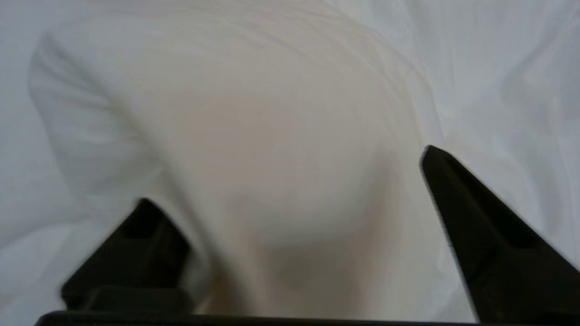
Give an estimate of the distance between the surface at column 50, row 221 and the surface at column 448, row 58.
Approx. 11.4 in
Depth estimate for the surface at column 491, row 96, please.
Approx. 9.7 in
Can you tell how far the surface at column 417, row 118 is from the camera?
Approx. 7.7 in
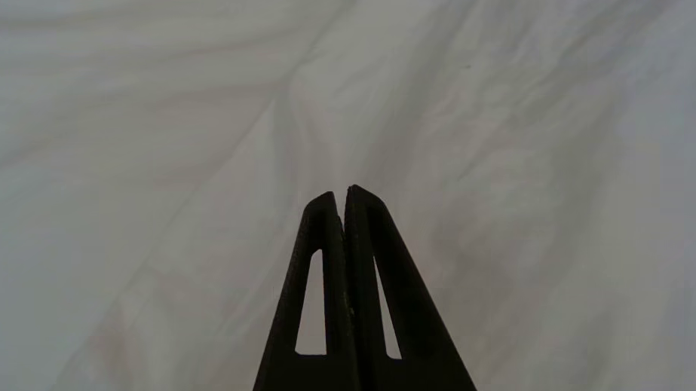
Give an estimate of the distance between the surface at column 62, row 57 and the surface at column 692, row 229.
Approx. 13.3 in
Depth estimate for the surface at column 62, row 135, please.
Approx. 10.7 in
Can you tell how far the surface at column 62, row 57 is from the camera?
Approx. 11.7 in
